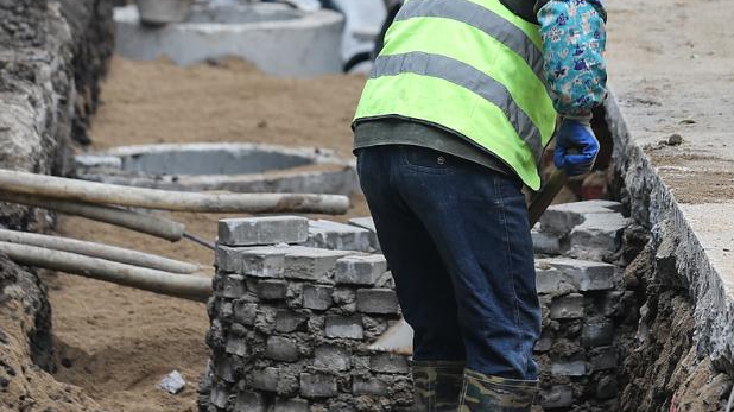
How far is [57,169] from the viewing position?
16.0 meters

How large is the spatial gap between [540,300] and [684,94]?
10.7ft

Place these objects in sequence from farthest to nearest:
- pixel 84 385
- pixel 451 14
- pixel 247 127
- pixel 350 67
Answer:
pixel 350 67 → pixel 247 127 → pixel 84 385 → pixel 451 14

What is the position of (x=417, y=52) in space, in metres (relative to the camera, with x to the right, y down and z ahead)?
(0.13, -0.39, 7.81)

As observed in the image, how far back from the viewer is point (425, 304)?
8273 mm

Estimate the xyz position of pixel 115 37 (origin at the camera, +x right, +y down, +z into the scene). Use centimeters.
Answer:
(-208, -140, 2550)

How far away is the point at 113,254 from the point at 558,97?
5.03m

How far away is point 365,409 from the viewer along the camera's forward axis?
9831 mm

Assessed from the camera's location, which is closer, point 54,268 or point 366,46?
point 54,268

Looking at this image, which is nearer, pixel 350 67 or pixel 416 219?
pixel 416 219

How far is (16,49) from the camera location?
679 inches

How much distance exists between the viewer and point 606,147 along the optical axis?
12801 millimetres

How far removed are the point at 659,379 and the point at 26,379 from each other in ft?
9.59

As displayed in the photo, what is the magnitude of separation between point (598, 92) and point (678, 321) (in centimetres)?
103

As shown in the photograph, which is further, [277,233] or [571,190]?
[571,190]

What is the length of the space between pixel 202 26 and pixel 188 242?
29.2ft

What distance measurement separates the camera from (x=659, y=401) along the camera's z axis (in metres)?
8.48

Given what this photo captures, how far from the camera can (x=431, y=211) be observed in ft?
25.2

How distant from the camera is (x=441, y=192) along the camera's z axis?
763cm

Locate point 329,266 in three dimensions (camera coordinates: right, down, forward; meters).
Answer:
(-0.12, 0.19, 9.82)

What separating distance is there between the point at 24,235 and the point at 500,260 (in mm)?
4781

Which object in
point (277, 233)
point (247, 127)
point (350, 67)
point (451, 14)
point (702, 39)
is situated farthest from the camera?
point (350, 67)

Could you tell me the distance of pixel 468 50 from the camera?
7.67m
